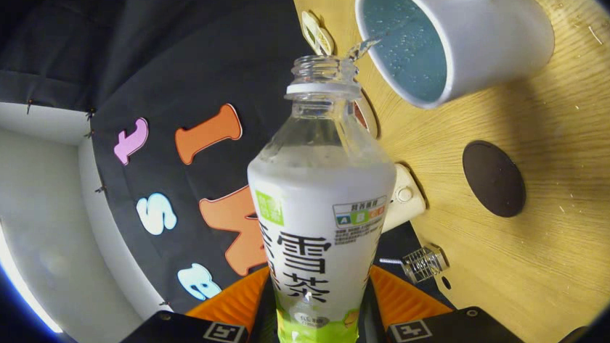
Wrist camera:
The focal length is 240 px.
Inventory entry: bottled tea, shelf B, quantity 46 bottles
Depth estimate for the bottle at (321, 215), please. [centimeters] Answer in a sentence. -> The z-distance from the camera to the bottle at (321, 215) is 7.7 centimeters.
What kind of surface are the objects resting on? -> They are on a light, wood-grained tabletop.
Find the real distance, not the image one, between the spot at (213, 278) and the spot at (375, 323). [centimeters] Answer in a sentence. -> The estimated distance from the spot at (375, 323) to the spot at (213, 278) is 103.0 centimeters.
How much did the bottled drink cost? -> The photo doesn't show what the drink cost, so I can't tell.
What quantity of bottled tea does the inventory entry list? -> The entry lists 46 bottles.
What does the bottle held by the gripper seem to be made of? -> It seems to be made of clear plastic, with a printed label around it.
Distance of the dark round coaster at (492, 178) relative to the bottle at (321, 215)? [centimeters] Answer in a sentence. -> As the crow flies, the bottle at (321, 215) to the dark round coaster at (492, 178) is 22.6 centimeters.
